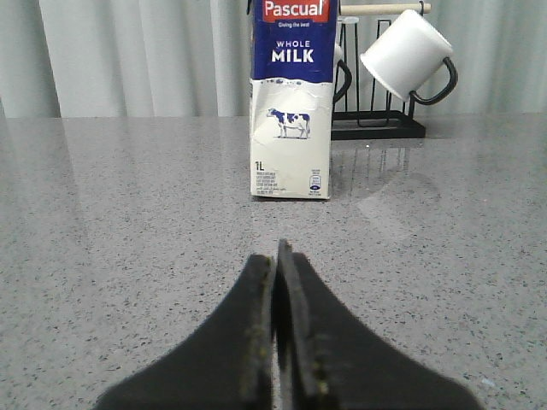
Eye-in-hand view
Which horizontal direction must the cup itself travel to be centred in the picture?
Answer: Left.
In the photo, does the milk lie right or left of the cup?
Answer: Left.
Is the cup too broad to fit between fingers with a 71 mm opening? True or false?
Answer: True.
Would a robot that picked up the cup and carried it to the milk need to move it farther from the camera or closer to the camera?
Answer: Closer.
